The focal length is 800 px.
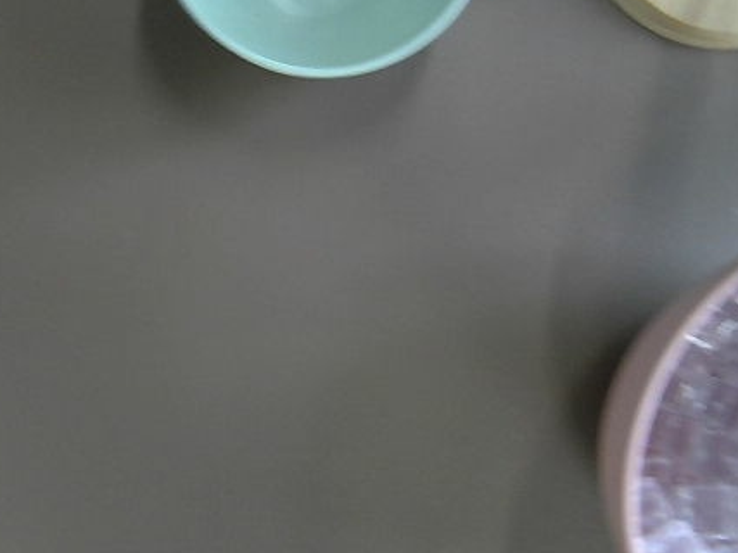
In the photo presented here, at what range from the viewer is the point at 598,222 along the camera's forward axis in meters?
0.39

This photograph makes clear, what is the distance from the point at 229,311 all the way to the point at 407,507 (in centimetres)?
12.6

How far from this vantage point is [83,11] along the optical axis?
1.170 feet

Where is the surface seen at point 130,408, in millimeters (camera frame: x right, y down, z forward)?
(-111, 61, 364)

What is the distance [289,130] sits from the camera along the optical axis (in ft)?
1.22

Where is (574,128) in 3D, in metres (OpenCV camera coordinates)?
(0.098, -0.071, 0.390)

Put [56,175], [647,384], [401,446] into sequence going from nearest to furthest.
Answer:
[647,384], [56,175], [401,446]

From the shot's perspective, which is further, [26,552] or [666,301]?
[666,301]

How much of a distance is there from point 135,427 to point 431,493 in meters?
0.14

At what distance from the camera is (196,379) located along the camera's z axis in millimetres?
368

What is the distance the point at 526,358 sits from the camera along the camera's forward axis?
389 millimetres

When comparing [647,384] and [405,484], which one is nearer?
[647,384]

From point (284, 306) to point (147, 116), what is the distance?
10.8 centimetres

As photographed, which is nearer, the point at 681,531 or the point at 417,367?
the point at 681,531

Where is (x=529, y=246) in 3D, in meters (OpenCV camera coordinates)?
(0.076, -0.014, 0.388)

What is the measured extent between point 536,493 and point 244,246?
0.18 meters

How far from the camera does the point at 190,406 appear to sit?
368mm

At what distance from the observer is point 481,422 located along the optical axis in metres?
0.39

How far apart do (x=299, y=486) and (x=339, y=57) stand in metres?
0.20

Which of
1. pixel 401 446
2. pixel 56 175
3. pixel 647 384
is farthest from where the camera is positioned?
pixel 401 446

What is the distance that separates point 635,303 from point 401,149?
0.442 ft

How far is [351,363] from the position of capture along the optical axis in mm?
378

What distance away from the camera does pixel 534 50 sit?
38.6 cm
